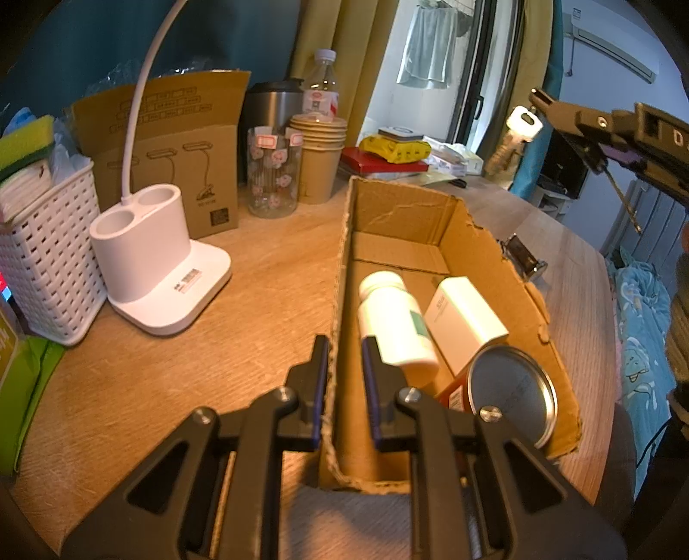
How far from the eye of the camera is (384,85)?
199.2cm

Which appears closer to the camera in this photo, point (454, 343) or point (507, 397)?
point (507, 397)

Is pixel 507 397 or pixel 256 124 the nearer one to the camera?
pixel 507 397

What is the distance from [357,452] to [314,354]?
0.07 m

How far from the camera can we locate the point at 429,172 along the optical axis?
519 millimetres

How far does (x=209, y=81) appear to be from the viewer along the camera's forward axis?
152 millimetres

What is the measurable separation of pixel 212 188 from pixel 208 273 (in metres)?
0.10

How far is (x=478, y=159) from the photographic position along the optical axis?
0.61 m

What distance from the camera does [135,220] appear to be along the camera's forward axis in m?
0.14

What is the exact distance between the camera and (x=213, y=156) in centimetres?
21.6

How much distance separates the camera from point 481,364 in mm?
101

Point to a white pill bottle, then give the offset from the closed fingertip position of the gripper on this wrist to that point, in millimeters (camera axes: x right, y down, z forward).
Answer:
(394, 321), offset (30, -10, 14)

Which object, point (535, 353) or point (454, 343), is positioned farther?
point (454, 343)

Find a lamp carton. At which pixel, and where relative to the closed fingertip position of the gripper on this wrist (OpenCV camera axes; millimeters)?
[177,155], offset (-151, -146, 59)

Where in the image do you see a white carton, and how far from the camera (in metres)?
[465, 319], 0.153 metres

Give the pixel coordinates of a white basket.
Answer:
(43, 254)

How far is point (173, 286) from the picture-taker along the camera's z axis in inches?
7.10

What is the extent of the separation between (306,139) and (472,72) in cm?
106.5

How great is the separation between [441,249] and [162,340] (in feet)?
0.95

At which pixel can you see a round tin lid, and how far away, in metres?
[513,394], 0.093 metres

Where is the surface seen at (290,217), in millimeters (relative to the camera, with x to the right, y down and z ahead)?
(-64, -74, 315)

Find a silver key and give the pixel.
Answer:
[519, 129]

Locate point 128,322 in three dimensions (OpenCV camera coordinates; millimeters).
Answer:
(-169, 36, 157)
